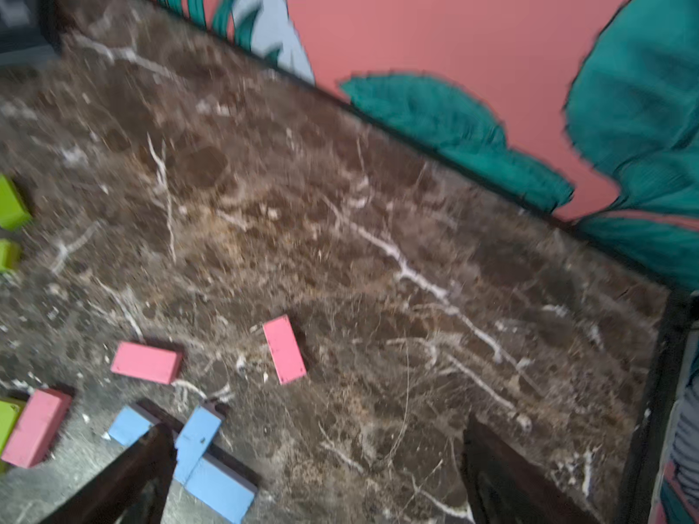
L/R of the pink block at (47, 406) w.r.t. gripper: left
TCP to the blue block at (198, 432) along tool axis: 4.9 inches
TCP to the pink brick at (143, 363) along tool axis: 6.4 inches
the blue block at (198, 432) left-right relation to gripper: left
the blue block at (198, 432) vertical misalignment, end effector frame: 6.6 inches down
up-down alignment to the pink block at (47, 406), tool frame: 5.9 inches down
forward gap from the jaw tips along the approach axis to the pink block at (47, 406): 5.3 inches
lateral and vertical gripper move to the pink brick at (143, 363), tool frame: 6.9 inches left / 4.9 inches down
